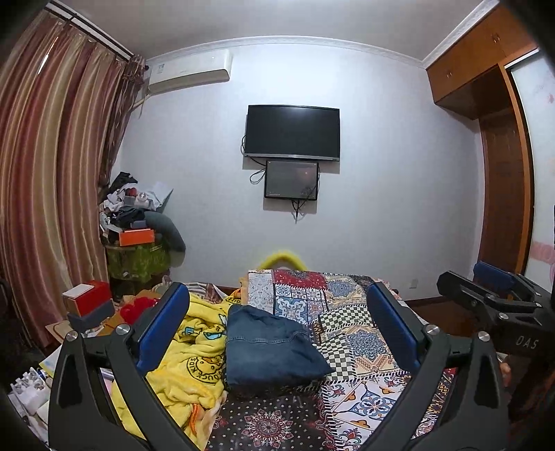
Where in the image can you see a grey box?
[92,313]

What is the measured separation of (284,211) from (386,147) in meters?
1.021

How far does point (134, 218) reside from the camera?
1.266 meters

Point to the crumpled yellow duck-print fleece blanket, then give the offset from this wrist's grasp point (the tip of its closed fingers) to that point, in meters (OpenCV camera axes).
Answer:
(194, 349), offset (-0.226, 0.309, 0.340)

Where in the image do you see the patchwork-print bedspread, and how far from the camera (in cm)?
(353,329), 58.5 cm

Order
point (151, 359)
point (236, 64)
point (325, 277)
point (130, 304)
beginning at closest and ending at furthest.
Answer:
1. point (151, 359)
2. point (130, 304)
3. point (325, 277)
4. point (236, 64)

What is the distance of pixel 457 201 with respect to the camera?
1548mm

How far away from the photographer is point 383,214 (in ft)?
5.280

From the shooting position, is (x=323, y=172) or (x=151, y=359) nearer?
(x=151, y=359)

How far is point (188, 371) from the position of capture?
0.399 metres

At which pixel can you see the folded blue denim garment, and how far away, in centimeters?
(270, 349), 44.5 centimeters

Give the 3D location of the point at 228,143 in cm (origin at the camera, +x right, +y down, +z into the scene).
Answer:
(-40.0, -64.6, 159.8)

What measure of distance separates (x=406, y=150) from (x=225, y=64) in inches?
67.57

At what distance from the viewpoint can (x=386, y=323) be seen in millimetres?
90

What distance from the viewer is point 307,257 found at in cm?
168.4

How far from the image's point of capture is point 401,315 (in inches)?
3.20

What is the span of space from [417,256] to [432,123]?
1294 mm

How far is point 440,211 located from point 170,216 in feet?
8.135

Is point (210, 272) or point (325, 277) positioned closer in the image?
point (325, 277)

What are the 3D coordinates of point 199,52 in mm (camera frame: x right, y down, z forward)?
(-763, -1669, 1460)

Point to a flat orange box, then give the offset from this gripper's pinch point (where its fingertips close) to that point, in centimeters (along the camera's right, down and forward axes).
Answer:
[137,236], offset (-96.0, 5.2, 109.6)

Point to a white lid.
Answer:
[78,291]

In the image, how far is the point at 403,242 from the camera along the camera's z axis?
162.9cm
